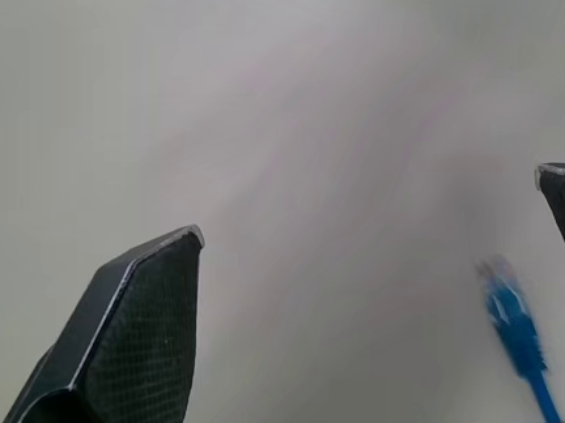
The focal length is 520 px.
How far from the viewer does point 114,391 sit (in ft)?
0.225

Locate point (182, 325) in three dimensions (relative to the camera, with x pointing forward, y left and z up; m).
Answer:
(0.091, 0.017, -0.020)

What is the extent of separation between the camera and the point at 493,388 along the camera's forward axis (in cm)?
17.0

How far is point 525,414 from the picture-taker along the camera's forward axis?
16.8cm

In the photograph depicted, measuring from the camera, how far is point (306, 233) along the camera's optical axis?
0.619 feet

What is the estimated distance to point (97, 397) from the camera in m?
0.065

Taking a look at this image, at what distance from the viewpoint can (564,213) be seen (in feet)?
0.290

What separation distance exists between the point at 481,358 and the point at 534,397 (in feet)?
0.068

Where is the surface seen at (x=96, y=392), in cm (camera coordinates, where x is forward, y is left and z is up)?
(6.5, 2.3, -2.2)

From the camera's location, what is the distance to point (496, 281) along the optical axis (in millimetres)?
179

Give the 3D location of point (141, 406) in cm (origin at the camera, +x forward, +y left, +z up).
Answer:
(7.4, 1.9, -2.7)

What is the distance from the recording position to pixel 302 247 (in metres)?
0.187

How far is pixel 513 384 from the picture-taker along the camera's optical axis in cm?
17.0
